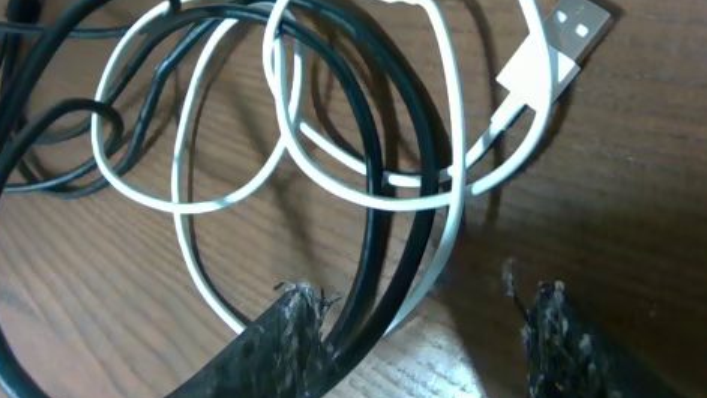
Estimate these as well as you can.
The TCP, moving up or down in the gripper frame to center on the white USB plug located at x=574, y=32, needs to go 5.1 centimetres up.
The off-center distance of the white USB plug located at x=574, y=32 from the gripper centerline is 3.6 centimetres to the right.
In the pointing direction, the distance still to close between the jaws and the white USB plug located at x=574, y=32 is 3.9 centimetres.
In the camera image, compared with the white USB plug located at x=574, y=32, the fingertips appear lower.
